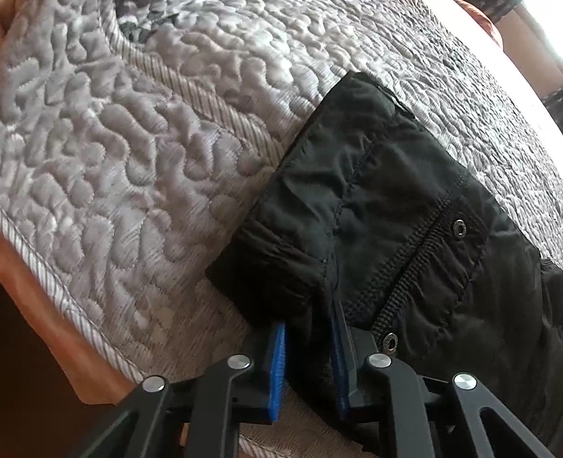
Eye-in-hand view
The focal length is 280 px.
Tell me how far it is between the grey quilted bedspread @ (x=125, y=130) and the point at (x=366, y=284).
[a] 26.3 centimetres
[b] 17.2 centimetres
[c] 40.1 centimetres
b
Need depth of the grey quilted bedspread @ (x=125, y=130) from the camera.
[a] 7.7 centimetres
[b] 15.4 centimetres
b
Let me check the distance from the point at (x=314, y=131) to the point at (x=240, y=258).
[a] 3.6 centimetres
[b] 7.8 centimetres
[c] 1.6 centimetres
[d] 0.7 centimetres
b
How far is it from the point at (x=466, y=188) over to the point at (x=384, y=254)?
[a] 8.5 centimetres
[b] 12.8 centimetres
a
What's the z-distance of the point at (x=366, y=284) from the camera?
[a] 13.5 centimetres
[b] 33.7 centimetres
[c] 53.3 centimetres
[d] 21.3 centimetres
a
Is the point at (x=446, y=300) at less than 9.4 centimetres from the camera?
[a] No
[b] Yes
a
